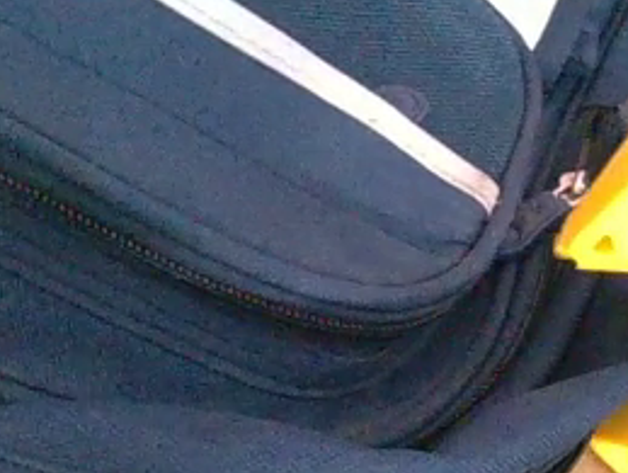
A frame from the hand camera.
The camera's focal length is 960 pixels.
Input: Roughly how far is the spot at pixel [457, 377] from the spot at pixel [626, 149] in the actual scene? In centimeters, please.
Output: That's roughly 6.3 centimeters.
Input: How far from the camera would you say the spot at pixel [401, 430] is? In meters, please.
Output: The depth is 0.206 meters.
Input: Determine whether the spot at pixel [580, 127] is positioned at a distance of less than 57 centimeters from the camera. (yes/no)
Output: yes
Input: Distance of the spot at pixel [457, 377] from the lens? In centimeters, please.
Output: About 21.6 centimeters.
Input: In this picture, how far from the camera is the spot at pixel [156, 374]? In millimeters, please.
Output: About 187 millimeters from the camera.
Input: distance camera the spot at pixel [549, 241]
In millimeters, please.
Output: Maybe 243 millimeters.
